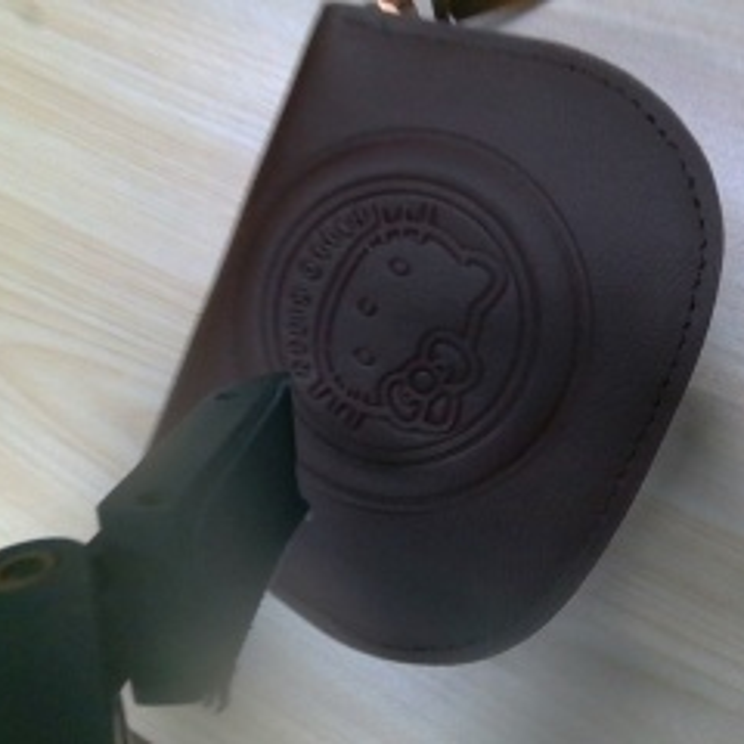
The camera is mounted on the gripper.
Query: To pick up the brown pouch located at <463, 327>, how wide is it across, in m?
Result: 0.082 meters
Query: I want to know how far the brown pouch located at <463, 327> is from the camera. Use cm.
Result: 11.3 centimeters
